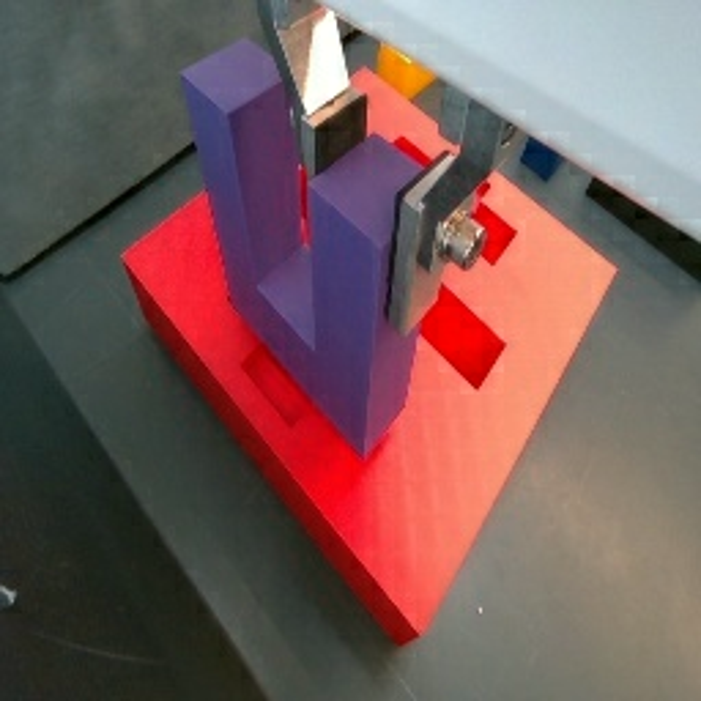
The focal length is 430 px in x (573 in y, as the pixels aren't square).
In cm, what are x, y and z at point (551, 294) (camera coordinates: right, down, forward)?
(13.5, -2.9, 27.4)

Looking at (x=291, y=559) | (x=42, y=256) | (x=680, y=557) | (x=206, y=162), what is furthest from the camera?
(x=42, y=256)

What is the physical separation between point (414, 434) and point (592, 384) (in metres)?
0.170

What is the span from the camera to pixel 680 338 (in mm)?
339

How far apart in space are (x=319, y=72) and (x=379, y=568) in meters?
0.157

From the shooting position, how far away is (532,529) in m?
0.265

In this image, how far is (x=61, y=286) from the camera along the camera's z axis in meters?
0.309

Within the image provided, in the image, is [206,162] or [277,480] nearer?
[206,162]

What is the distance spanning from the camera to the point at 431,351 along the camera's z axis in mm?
249

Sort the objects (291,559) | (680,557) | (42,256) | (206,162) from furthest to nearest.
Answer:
(42,256)
(680,557)
(291,559)
(206,162)

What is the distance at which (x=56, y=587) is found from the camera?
15.0 centimetres

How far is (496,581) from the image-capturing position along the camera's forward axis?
9.88 inches

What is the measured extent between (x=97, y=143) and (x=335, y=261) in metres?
0.283

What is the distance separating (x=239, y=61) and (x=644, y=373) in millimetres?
326

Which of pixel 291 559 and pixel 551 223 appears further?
pixel 551 223

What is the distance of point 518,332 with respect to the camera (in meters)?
0.260

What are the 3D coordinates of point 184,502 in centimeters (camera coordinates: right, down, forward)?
(-9.4, 6.6, 25.4)

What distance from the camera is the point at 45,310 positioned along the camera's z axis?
11.81 inches

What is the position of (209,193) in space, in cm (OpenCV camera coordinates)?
(-6.1, -5.5, 19.6)

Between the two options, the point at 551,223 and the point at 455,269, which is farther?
the point at 551,223

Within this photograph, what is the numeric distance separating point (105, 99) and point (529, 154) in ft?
1.208

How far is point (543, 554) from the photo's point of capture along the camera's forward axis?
260 mm

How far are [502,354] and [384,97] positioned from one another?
18.9 centimetres
